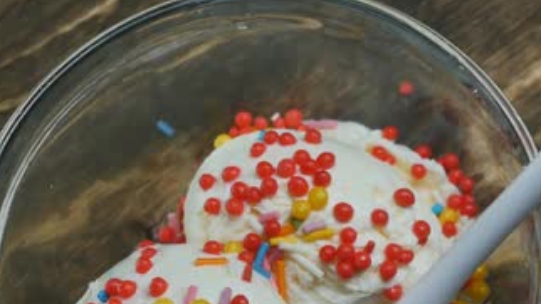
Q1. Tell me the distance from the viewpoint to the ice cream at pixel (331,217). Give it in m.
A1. The depth is 0.350 m.

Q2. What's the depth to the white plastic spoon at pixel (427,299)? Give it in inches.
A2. Close to 13.6 in.

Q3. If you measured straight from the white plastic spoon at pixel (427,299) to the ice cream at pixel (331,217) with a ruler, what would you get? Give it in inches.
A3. I'd say 1.0 in.

